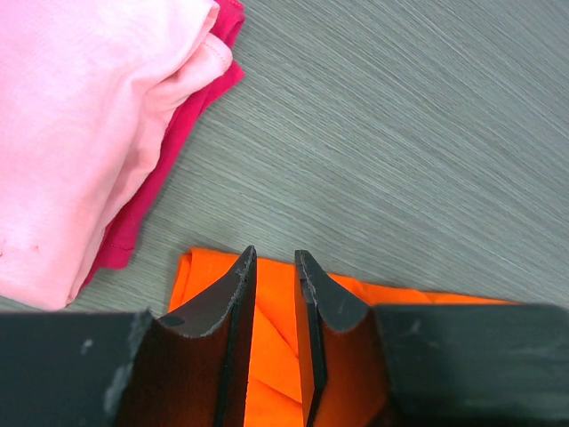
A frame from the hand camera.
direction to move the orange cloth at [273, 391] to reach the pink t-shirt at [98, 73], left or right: left
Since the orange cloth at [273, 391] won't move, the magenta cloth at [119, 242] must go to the right in the image to meet it.
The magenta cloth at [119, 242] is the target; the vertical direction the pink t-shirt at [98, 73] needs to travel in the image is down.
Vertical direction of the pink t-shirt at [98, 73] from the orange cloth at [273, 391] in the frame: up
